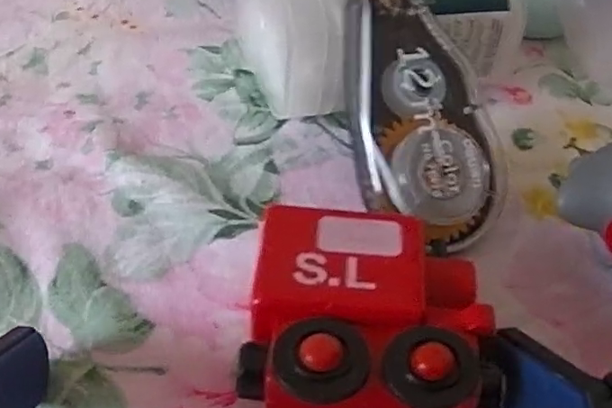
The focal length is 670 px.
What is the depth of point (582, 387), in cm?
9.8
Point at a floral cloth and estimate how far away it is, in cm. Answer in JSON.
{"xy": [32, 129], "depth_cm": 20.8}
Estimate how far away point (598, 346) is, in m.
0.152
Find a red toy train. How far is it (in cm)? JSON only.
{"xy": [367, 332], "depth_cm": 12.5}
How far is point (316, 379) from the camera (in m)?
0.115
